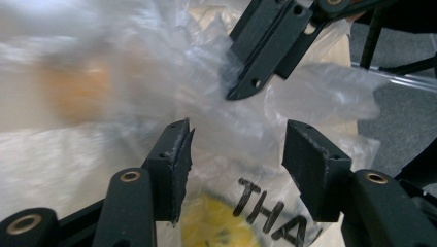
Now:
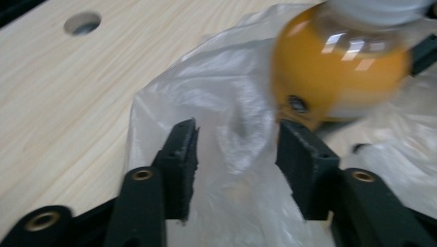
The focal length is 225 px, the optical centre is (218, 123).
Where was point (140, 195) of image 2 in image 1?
on the gripper
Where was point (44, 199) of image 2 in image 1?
out of view
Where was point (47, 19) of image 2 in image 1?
out of view
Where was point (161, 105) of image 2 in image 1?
[26, 146]
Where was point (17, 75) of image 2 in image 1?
out of view
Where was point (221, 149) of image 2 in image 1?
[92, 174]
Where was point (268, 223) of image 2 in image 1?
hidden
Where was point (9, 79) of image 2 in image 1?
out of view
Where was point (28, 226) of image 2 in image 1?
on the gripper
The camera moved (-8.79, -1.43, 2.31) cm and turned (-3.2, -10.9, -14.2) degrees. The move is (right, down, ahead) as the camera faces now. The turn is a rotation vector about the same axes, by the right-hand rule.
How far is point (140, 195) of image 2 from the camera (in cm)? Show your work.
Same point in image 1: it moves with the camera, so can't triangulate
Estimated depth ≈ 5.9 cm
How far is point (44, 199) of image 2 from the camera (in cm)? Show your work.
Same point in image 1: out of view, so can't triangulate
Estimated depth ≈ 19.5 cm
